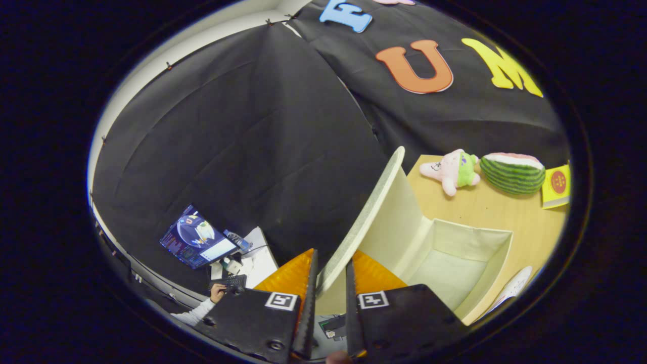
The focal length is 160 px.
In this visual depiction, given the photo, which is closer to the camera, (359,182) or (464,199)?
(464,199)

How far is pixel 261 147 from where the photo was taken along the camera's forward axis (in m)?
0.76

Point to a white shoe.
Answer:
(513, 288)

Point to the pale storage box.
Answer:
(455, 273)

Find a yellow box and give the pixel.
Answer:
(556, 187)

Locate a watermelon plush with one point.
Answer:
(513, 173)

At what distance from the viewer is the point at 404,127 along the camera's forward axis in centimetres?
75.5

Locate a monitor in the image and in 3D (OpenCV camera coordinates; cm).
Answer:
[197,237], at (-68.7, 32.4, 59.4)

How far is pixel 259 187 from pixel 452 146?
1056 mm

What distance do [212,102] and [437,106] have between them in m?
1.11

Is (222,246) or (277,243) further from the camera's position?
(277,243)

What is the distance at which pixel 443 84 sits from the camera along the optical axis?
0.42 metres

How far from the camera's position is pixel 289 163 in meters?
0.83

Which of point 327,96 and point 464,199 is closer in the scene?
point 464,199

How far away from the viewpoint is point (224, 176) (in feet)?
2.49

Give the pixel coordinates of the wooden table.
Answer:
[485,210]

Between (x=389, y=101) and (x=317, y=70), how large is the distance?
0.42 meters

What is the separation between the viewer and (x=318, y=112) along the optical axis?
753 millimetres

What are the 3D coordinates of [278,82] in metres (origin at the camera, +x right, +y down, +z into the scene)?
(-0.251, -0.593, 0.638)

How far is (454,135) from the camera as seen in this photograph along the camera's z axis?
568 mm

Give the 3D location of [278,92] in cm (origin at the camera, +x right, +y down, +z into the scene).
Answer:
(-25.1, -52.7, 66.7)

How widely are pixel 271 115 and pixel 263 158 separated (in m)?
0.26

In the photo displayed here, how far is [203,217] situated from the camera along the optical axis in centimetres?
58.1
